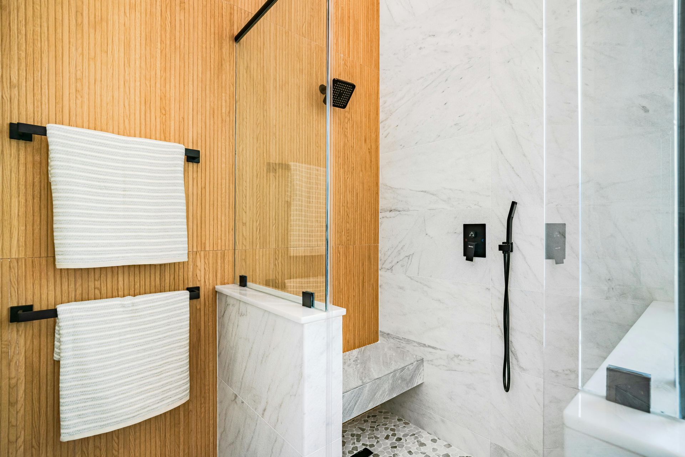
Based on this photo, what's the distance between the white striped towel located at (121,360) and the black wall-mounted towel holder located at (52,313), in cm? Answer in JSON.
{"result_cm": 26.5}

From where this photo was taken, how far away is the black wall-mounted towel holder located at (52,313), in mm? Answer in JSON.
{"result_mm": 1212}

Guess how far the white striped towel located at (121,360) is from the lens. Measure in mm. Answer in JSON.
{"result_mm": 1239}

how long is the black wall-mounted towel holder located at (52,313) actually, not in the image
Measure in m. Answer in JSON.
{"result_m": 0.601}

